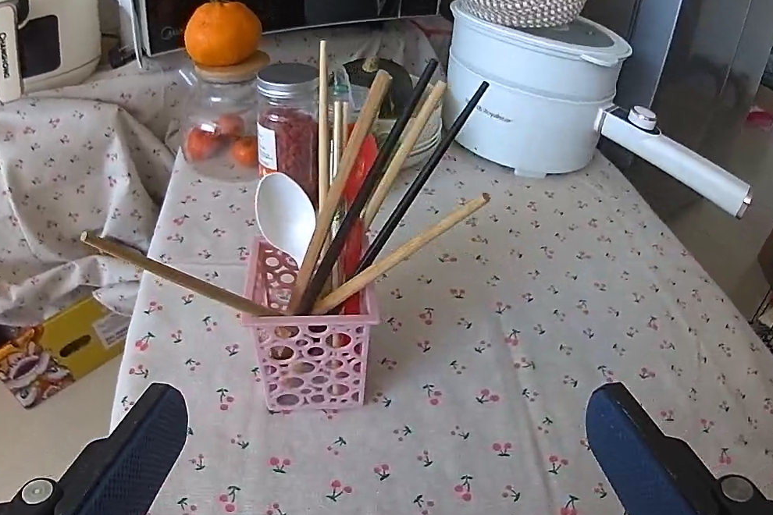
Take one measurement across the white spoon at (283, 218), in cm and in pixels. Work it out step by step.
True size ~ 3.9 cm
Endpoints: (265, 240), (305, 192)
Size in the image = sqrt((305 - 265)**2 + (240 - 192)**2) = 62 px
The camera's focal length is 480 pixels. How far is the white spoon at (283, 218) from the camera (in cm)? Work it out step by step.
Depth = focal length * true size / size in the image = 480 * 3.9 / 62 = 30.2 cm
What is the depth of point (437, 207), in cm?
51.9
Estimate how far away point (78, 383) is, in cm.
62.6
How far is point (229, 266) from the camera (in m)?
0.420
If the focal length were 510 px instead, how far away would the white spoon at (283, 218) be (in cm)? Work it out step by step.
Depth = focal length * true size / size in the image = 510 * 3.9 / 62 = 32.1 cm
